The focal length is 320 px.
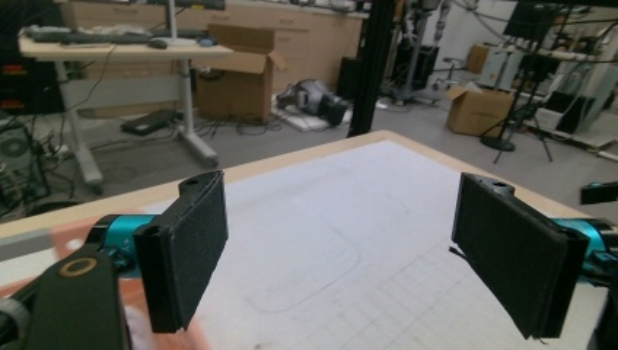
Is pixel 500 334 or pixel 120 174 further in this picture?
pixel 120 174

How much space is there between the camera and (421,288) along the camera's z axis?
336 millimetres

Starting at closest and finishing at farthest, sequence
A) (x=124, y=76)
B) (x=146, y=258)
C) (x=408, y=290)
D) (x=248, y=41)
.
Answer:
1. (x=146, y=258)
2. (x=408, y=290)
3. (x=124, y=76)
4. (x=248, y=41)

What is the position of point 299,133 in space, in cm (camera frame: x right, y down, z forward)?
(-7.4, -31.5, 239.6)

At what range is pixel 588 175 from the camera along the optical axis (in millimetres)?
2251

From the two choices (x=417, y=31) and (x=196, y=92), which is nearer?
(x=196, y=92)

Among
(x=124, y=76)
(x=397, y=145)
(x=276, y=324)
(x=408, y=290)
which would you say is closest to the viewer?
(x=276, y=324)

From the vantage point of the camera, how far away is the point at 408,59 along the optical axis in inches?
146.96

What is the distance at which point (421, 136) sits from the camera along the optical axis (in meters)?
2.60

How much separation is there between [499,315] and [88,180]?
5.490 feet

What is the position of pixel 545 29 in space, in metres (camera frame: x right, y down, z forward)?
(1.950, -1.197, 2.587)

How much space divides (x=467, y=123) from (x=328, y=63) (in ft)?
4.80

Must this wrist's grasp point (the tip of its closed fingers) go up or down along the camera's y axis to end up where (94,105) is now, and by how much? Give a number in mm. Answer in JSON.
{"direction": "up", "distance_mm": 375}

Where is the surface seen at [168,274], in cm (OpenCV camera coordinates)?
(-2.9, 2.1, 6.5)

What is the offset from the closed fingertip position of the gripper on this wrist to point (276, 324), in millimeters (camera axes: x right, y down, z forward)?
(-39, 125, 167)

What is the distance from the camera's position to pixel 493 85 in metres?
3.57

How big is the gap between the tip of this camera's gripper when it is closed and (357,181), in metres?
0.42

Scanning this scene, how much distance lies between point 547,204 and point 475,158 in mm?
1967

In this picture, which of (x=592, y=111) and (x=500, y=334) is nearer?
(x=500, y=334)

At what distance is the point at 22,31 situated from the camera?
4.356 feet

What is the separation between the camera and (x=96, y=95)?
1.66 meters

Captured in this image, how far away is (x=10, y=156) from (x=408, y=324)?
1.56 m

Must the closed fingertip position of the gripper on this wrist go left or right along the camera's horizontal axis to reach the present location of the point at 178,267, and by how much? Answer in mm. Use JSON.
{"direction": "left", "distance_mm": 38}

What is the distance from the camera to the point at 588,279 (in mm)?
69

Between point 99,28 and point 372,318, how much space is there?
5.975 ft

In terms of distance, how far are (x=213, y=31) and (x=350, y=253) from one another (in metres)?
2.40

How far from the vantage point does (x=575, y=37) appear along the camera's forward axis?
336.7 centimetres
